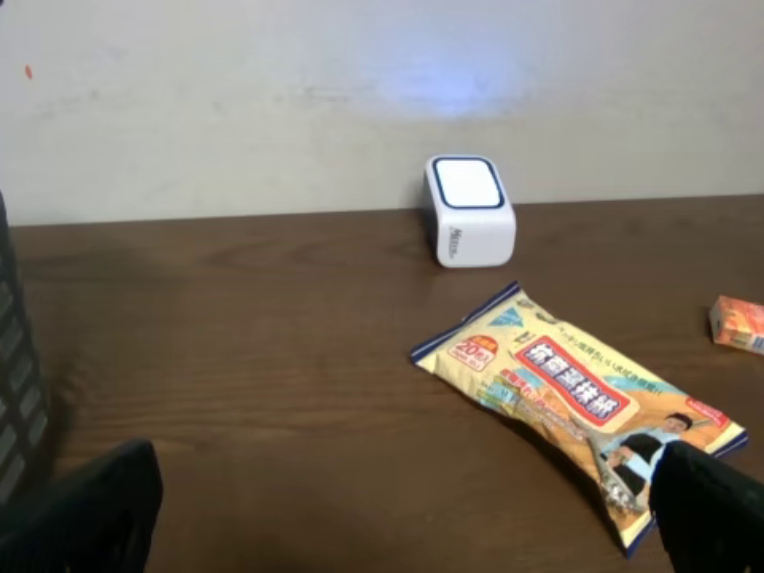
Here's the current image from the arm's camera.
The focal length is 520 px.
Q1. Is 70 centimetres more than the distance from the fingertips to the snack bag near (522, 363)? Format: JSON
A1. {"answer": true}

